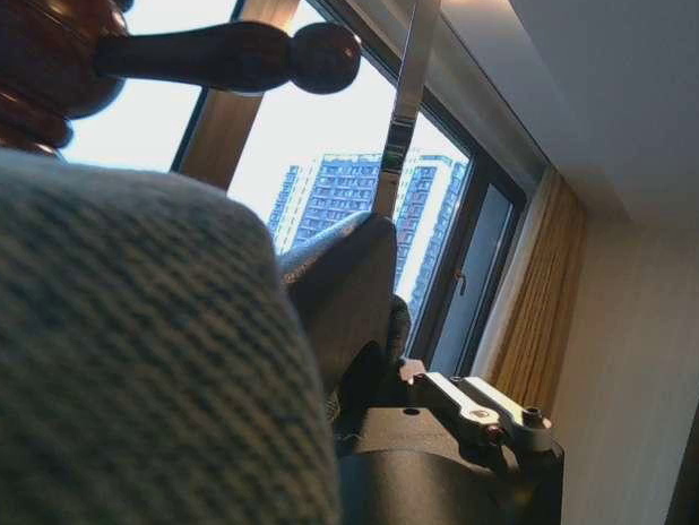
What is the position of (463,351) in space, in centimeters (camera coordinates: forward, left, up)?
(247.8, -62.9, -49.6)

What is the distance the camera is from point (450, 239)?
2.19 metres

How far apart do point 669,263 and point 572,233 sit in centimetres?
48.3

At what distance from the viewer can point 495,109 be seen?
79.99 inches

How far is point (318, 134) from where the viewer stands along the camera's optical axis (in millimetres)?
1562

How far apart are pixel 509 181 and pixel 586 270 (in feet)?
2.22

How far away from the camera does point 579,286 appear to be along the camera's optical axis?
2506 millimetres

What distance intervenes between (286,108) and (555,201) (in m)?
1.51

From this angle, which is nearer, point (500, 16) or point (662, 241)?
point (500, 16)

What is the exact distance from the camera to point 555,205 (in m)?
2.27

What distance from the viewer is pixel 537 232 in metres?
2.21

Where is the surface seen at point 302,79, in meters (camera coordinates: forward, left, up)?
(0.179, 0.019, 0.074)

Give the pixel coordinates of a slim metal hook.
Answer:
(403, 106)

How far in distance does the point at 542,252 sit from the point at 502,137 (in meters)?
0.61

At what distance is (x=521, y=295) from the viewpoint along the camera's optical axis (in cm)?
219.4

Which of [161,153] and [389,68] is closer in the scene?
[161,153]

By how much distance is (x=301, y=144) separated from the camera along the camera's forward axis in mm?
1516
